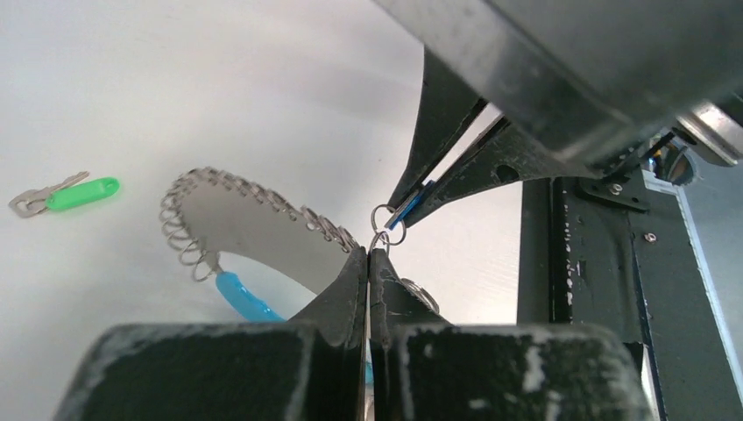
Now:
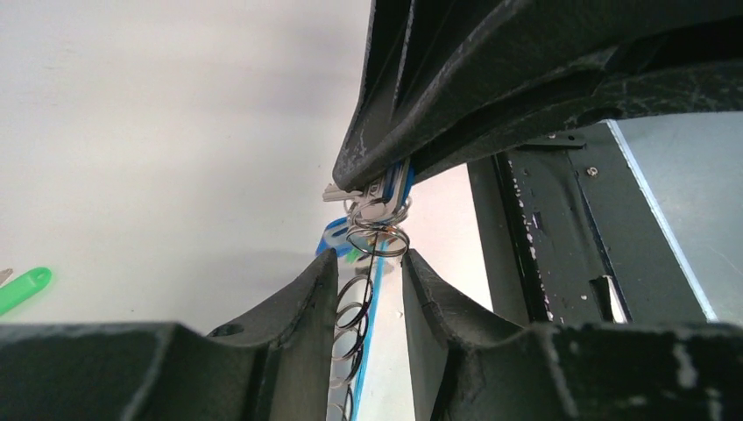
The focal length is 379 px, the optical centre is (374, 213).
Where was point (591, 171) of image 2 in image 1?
[649, 237]
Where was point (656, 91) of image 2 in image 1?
moved
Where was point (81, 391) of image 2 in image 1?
on the gripper
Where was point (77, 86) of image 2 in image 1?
[186, 37]
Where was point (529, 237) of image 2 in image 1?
[569, 282]
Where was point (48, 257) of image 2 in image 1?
[121, 170]
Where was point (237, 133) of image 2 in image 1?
[312, 112]
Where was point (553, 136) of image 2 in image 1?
[616, 193]
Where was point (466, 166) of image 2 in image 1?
[520, 199]
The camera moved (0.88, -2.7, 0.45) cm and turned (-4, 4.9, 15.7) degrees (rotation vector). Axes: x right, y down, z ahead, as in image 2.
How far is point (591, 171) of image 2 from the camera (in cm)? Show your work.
Match in image 1: (649, 237)
Lens distortion: small
Without the rotation = (649, 237) rotated by (4, -4.9, -15.7) degrees = (597, 143)
Parallax in y = 143 - 171 = -28 px
Pixels from centre = 143 - 213 = -70 px
Depth = (focal length * move down - pixels from centre * move ahead) / parallax = (379 * (-2.7) - (-70) * 0.45) / (-28) = (-1023.3 - (-31.5)) / (-28) = -991.8 / (-28) = 35.4 cm
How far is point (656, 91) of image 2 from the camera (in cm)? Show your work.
Match in image 1: it moved, so can't triangulate
Depth ~ 7.2 cm
